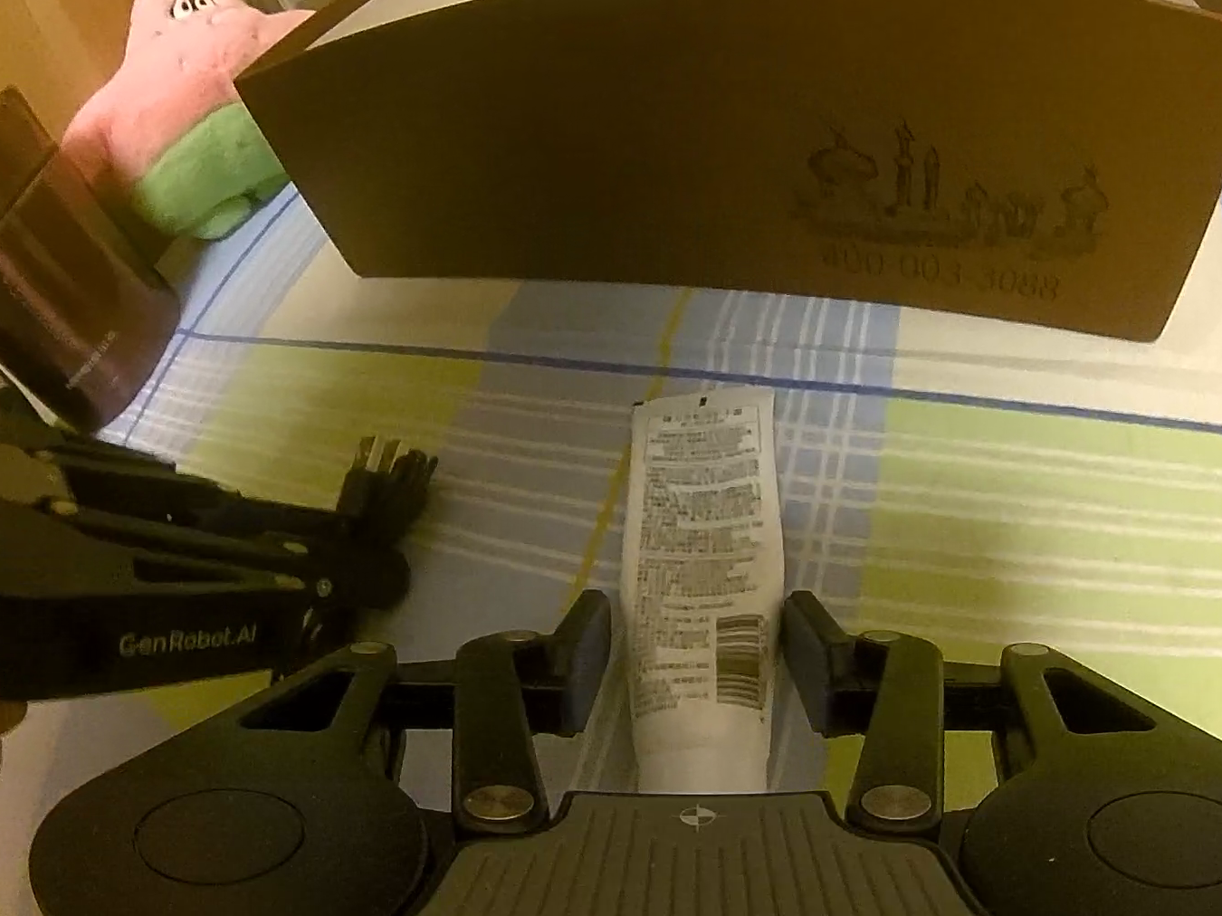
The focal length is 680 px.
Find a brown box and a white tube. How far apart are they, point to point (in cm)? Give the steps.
Brown box: at (911, 78), depth ≈ 14.4 cm
White tube: at (700, 536), depth ≈ 15.4 cm
Gap across the image ≈ 12.3 cm
Depth gap = 15.4 − 14.4 = 1.0 cm
Total distance = √(gap across the image² + depth gap²) = √(12.3² + 1.0²) = 12.3 cm
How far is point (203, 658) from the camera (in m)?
0.102
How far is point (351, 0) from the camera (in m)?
0.236
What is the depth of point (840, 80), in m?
0.151
